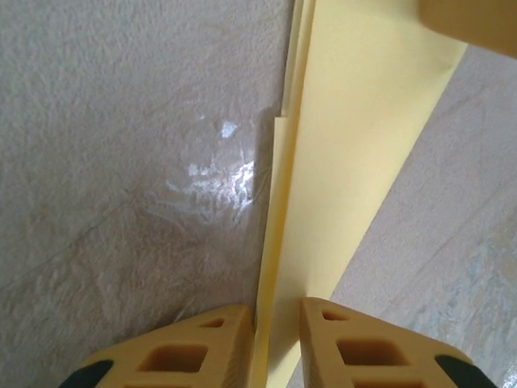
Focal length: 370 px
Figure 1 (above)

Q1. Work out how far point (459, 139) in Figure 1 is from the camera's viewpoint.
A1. around 4.7 inches

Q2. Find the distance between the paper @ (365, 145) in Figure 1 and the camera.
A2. around 3.8 inches

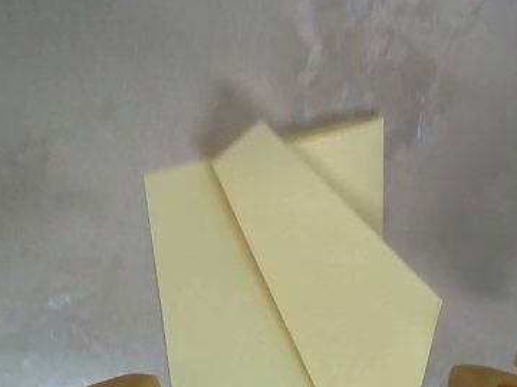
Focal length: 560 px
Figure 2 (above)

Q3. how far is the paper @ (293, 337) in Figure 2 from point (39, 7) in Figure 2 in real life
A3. around 5.1 inches

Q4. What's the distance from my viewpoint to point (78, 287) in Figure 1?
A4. around 2.8 inches

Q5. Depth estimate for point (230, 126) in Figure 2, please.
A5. around 6.3 inches

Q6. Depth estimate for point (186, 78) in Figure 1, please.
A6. around 2.7 inches

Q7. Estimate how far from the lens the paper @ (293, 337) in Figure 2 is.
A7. around 7.6 inches

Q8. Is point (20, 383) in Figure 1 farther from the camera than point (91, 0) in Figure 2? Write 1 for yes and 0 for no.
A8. 0

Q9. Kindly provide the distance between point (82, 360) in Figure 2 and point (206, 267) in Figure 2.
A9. around 1.6 inches

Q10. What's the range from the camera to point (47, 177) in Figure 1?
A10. around 2.5 inches

